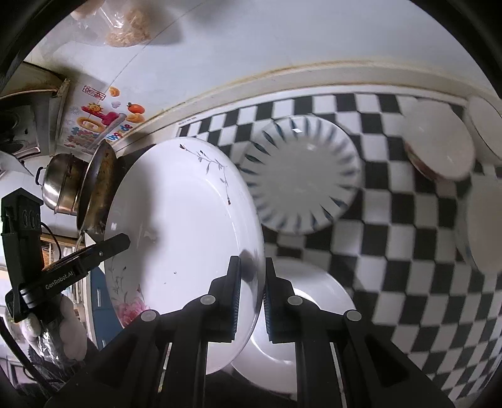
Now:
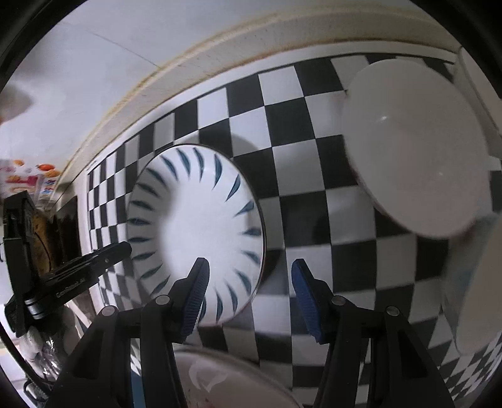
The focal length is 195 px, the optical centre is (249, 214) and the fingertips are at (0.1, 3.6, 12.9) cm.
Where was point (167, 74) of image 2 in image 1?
[297, 73]
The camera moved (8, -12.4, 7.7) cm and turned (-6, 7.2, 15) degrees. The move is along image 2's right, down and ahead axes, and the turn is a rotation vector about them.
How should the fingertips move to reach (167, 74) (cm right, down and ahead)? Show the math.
Same point in image 1: (297, 73)
Lens distortion: too large to triangulate
Depth ≈ 17.2 cm
Right of the camera ≈ -9.8 cm
Down from the camera ≈ -16.8 cm
Offset = (right, down, depth) - fingertips = (-9.8, -16.8, 17.2) - (0.1, 3.6, 12.9) = (-9.9, -20.4, 4.3) cm
Between the fingers? no
